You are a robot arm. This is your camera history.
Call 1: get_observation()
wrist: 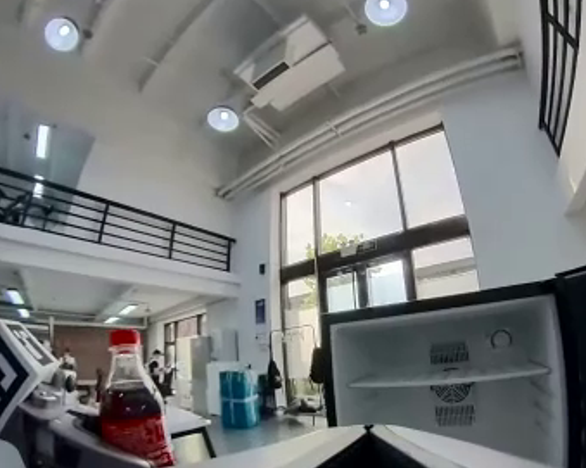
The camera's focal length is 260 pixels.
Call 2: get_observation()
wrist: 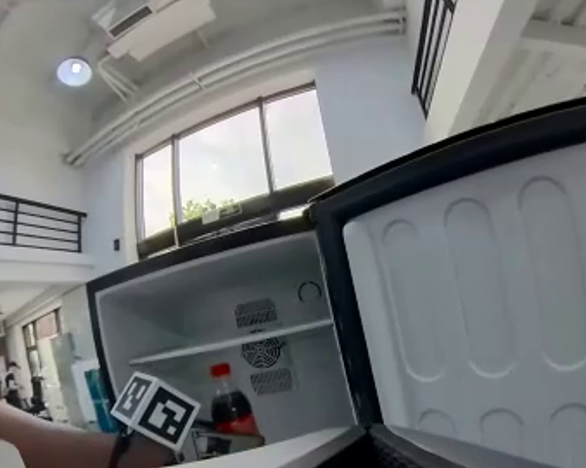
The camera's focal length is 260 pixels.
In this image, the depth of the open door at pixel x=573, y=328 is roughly 0.11 m.
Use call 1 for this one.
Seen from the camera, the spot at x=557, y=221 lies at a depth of 1.96 m.
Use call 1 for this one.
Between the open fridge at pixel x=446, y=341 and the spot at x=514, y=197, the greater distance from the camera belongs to the spot at x=514, y=197.
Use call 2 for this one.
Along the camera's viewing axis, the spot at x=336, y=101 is 3.50 m out.
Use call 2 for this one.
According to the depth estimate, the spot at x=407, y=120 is 3.09 m from the camera.
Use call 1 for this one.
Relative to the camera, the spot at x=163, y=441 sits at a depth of 0.18 m.
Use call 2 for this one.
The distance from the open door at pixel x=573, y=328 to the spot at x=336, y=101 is 3.88 m.
